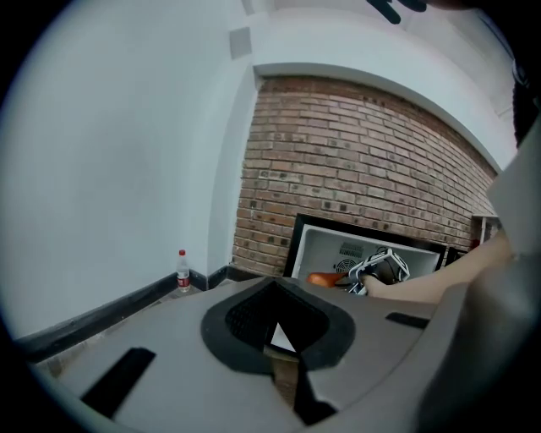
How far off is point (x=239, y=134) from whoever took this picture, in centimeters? ~64.1 cm.
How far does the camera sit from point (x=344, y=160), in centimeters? ~60.2 cm.
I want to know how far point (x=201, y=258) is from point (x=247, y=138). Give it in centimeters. ~72.9 cm.
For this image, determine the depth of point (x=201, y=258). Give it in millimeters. ~576 mm.
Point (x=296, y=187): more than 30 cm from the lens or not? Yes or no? Yes.
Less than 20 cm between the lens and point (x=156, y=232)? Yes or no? No.
